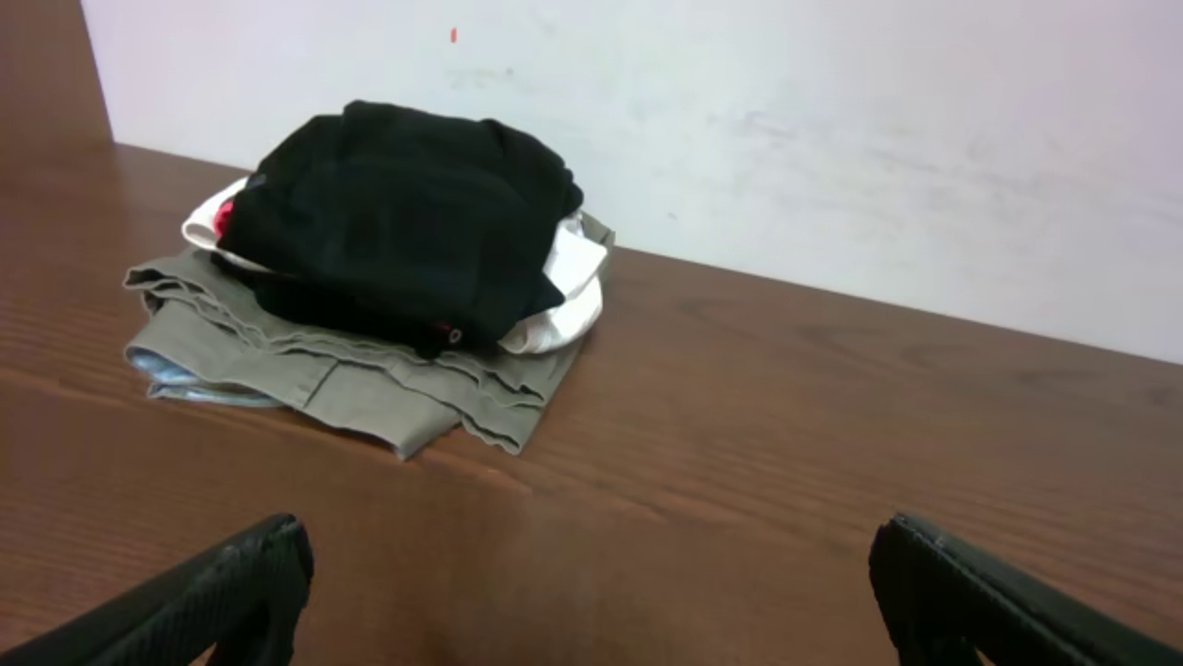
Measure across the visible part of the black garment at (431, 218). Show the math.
Real size ≈ 18.3 cm
Opposite edges: (258, 173), (548, 249)
Size in the image = sqrt((548 - 258)^2 + (249 - 173)^2) = 300 px
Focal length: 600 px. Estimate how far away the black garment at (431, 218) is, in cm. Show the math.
Depth = focal length * real size / size in the image = 600 * 18.3 / 300 = 36.6 cm
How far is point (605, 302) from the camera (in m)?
0.509
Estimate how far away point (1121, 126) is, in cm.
50.9
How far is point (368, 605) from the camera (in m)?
0.251
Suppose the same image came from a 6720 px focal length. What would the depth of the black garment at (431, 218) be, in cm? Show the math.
Depth = focal length * real size / size in the image = 6720 * 18.3 / 300 = 409.9 cm
